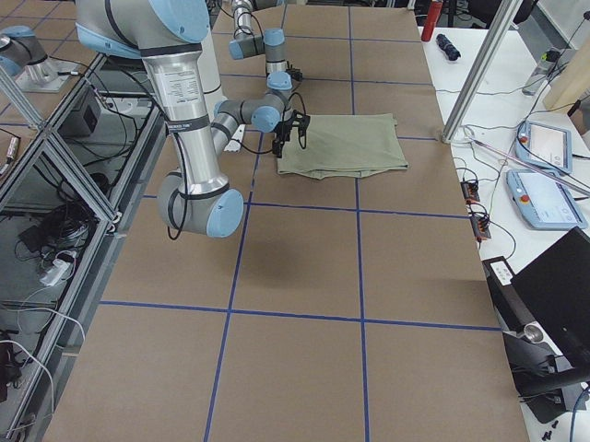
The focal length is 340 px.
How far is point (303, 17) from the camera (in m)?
2.078
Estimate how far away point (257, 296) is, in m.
1.048
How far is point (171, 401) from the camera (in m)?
0.886
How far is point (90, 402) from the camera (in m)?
0.885
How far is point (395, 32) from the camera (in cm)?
197.5
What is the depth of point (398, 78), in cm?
171.6
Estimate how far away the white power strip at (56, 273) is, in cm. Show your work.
Real span ≈ 16.3 cm
Edges: (47, 285), (64, 261)
Apparent span = sqrt((64 - 47)^2 + (285 - 261)^2) = 29 px
Distance from the camera = focal length * real span / apparent span = 340 * 16.3 / 29 = 191.1 cm
